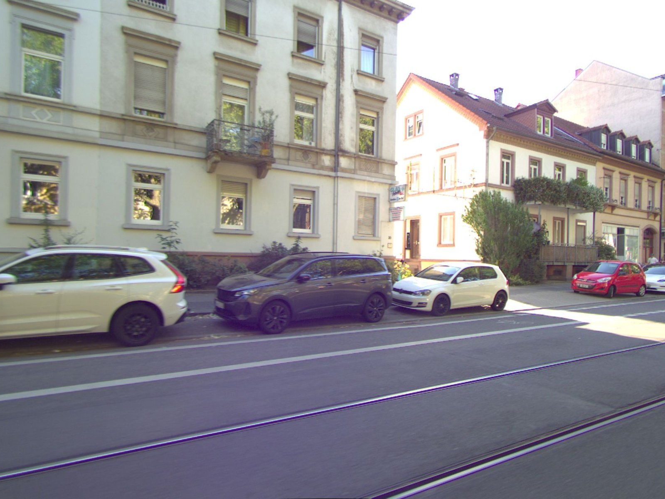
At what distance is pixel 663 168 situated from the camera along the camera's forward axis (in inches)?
1398

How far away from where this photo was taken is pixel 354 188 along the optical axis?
17.7m

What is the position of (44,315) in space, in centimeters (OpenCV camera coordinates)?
(-457, 100, 649)

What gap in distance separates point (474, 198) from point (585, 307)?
10357 millimetres

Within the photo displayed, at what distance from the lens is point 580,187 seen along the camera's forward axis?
2480 centimetres

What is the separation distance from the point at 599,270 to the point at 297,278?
15080 mm

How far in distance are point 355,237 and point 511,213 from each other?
28.2 feet

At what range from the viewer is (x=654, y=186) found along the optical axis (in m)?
34.1

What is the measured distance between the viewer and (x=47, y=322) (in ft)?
21.4

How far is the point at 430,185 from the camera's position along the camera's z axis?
21.1m

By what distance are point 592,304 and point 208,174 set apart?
1383 cm

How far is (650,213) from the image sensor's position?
33.5 meters

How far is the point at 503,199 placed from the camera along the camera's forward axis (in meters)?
21.0

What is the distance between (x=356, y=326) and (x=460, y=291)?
175 inches

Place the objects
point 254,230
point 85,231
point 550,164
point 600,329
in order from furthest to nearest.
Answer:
point 550,164 → point 254,230 → point 85,231 → point 600,329

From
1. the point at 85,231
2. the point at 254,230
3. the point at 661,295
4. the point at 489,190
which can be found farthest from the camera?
the point at 489,190

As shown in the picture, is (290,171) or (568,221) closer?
(290,171)

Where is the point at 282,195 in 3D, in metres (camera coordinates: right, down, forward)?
(-1.98, -2.05, 16.08)

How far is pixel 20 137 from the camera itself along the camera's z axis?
11.7 meters

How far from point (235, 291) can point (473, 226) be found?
1720cm

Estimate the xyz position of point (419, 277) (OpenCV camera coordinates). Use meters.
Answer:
(2.57, 0.81, 12.04)

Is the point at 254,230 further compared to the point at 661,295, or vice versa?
the point at 661,295

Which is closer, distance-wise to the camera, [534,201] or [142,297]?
[142,297]
